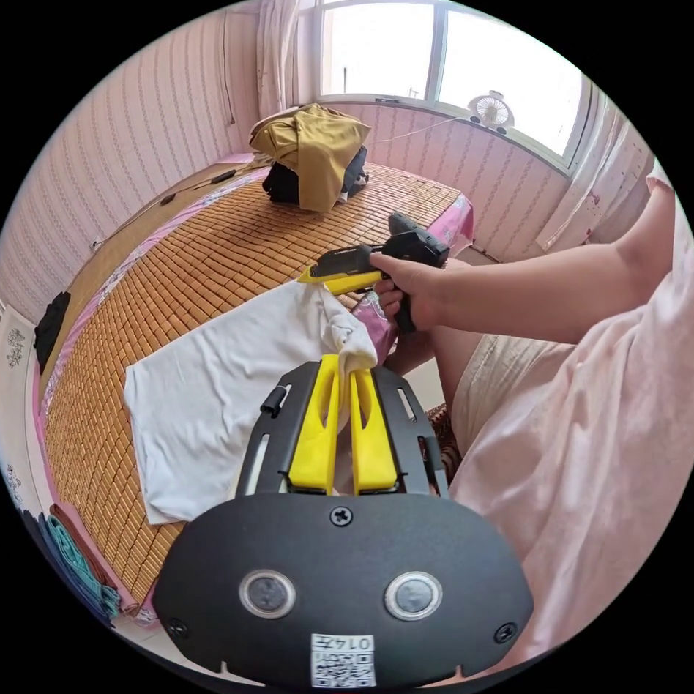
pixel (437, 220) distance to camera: 620 mm
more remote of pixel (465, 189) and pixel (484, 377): pixel (465, 189)
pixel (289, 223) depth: 577 mm
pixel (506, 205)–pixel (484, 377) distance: 1672 mm
